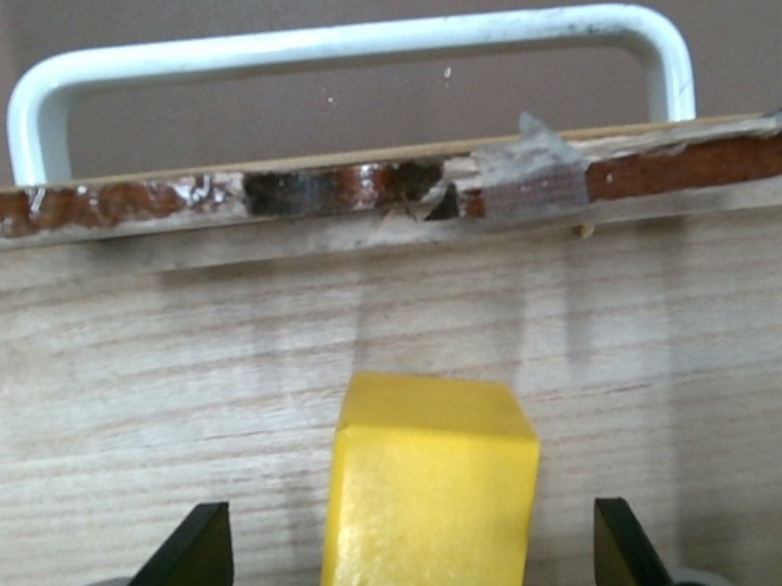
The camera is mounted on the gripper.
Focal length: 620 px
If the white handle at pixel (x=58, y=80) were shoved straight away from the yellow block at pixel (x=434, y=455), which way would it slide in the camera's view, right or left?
left
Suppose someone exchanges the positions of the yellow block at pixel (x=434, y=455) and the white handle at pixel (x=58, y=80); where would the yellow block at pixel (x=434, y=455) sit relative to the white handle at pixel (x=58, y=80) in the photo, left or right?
left
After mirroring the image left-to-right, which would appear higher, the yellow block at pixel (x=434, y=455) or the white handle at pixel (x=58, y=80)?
the white handle
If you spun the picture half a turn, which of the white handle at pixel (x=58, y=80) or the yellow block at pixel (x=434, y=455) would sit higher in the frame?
the yellow block
